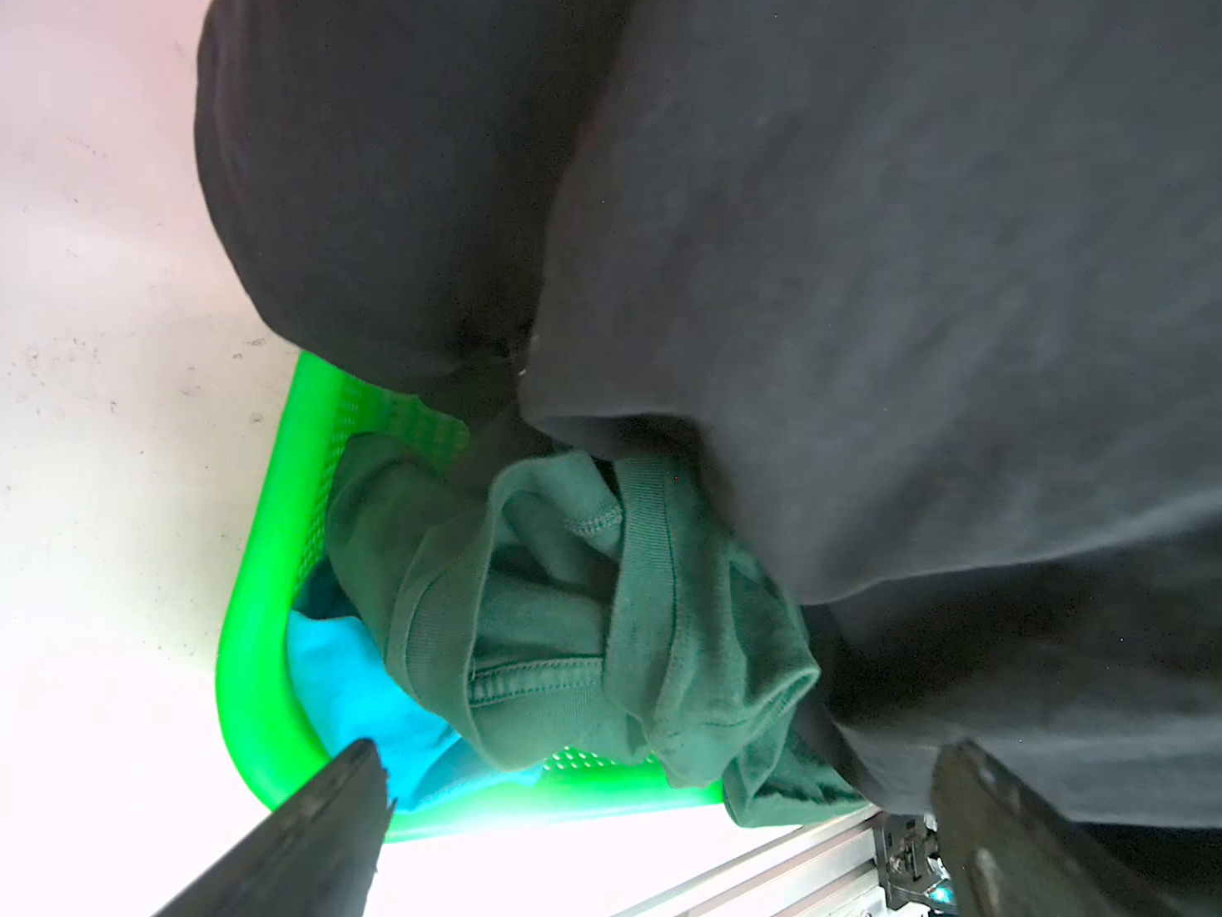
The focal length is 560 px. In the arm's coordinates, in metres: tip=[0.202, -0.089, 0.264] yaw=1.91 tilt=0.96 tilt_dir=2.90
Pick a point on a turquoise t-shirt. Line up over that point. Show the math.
Turquoise t-shirt: pixel (363, 691)
Going straight down, the gripper lands at: (452, 709)
Offset right in the picture ≈ -0.015 m
Offset up in the picture ≈ 0.002 m
Picture right, in the arm's axes = (cos(yaw), sin(yaw)) = (cos(1.91), sin(1.91)) = (-0.333, 0.943)
Picture up, in the arm's axes = (-sin(yaw), cos(yaw)) = (-0.943, -0.333)
Move = offset right × picture right + offset up × picture up = -0.015 × (-0.333, 0.943) + 0.002 × (-0.943, -0.333) = (0.003, -0.015) m
Goal = tip + move = (0.202, -0.089) + (0.003, -0.015) = (0.205, -0.104) m
Distance to move = √(0.003² + (-0.015)²) = 0.015 m
Already lined up (within 0.02 m)? 0.015 < 0.02, so yes
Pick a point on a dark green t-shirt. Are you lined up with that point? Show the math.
Dark green t-shirt: pixel (587, 612)
Going straight down, the gripper lands at: (452, 709)
Offset right in the picture ≈ 0.038 m
Offset up in the picture ≈ 0.027 m
Picture right, in the arm's axes = (cos(yaw), sin(yaw)) = (cos(1.91), sin(1.91)) = (-0.333, 0.943)
Picture up, in the arm's axes = (-sin(yaw), cos(yaw)) = (-0.943, -0.333)
Move = offset right × picture right + offset up × picture up = 0.038 × (-0.333, 0.943) + 0.027 × (-0.943, -0.333) = (-0.038, 0.027) m
Goal = tip + move = (0.202, -0.089) + (-0.038, 0.027) = (0.164, -0.062) m
Distance to move = √((-0.038)² + 0.027²) = 0.047 m
Lined up (within 0.02 m)? 0.047 ≥ 0.02, so no
